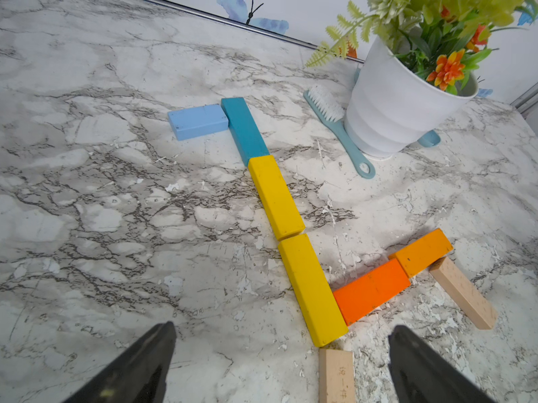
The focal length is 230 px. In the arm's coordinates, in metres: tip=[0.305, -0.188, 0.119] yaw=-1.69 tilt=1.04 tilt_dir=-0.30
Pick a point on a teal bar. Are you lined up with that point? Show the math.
Teal bar: pixel (244, 130)
Spot straight below the gripper: (240, 342)
Error right in the image ≈ -0.015 m
Error up in the image ≈ 0.202 m
Image right, in the arm's axes = (cos(yaw), sin(yaw)) = (cos(-1.69), sin(-1.69)) = (-0.119, -0.993)
Image up, in the arm's axes = (-sin(yaw), cos(yaw)) = (0.993, -0.119)
Move = error right × image right + error up × image up = -0.015 × (-0.119, -0.993) + 0.202 × (0.993, -0.119) = (0.202, -0.009) m
Goal = tip + move = (0.305, -0.188) + (0.202, -0.009) = (0.507, -0.197) m
Distance to move = √(0.202² + (-0.009)²) = 0.202 m
Lined up (within 0.02 m)? 0.202 ≥ 0.02, so no
